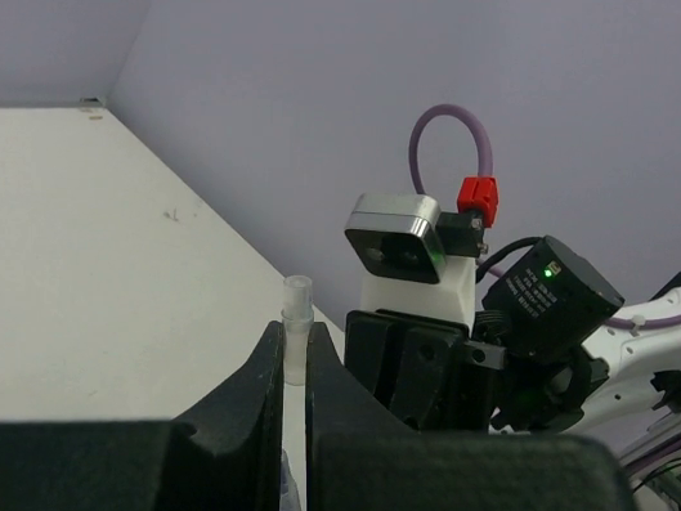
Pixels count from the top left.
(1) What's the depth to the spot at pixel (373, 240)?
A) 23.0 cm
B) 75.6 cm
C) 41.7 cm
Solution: A
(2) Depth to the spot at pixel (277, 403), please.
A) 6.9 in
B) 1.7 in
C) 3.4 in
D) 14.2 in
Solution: C
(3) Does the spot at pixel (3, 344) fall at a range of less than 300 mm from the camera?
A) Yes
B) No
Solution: B
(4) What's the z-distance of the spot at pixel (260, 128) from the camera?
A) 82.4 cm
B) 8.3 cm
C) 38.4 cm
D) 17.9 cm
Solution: A
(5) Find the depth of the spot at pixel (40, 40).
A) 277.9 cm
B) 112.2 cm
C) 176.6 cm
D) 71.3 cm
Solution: D
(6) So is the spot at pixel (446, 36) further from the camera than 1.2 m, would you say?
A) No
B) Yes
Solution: A
